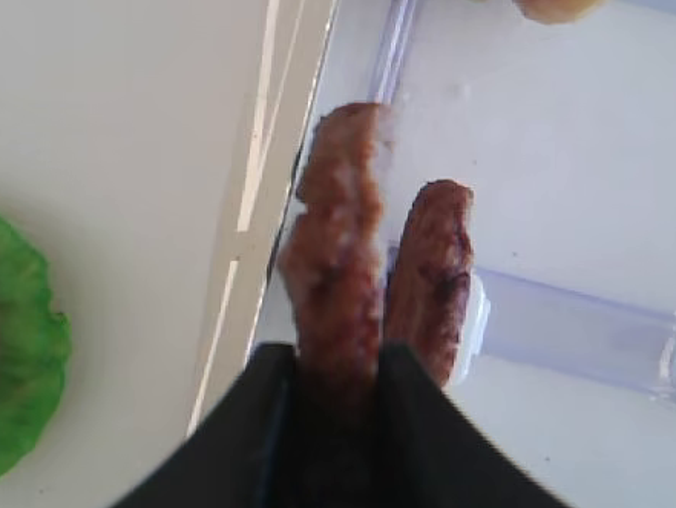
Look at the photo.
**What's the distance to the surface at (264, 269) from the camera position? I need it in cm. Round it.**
30 centimeters

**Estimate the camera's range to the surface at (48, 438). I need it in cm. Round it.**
31 centimeters

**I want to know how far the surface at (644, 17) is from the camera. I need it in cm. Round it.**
29 centimeters

